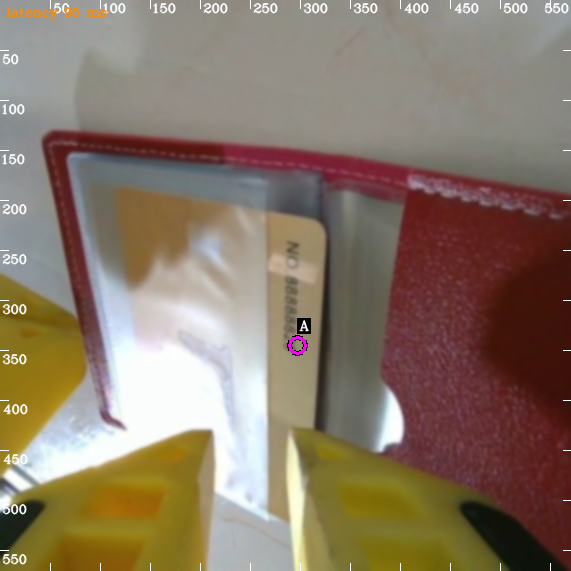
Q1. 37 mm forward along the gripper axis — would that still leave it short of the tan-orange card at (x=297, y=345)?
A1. No

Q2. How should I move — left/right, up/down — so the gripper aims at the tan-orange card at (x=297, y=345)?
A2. The move is 10 mm to the right and 15 mm up.

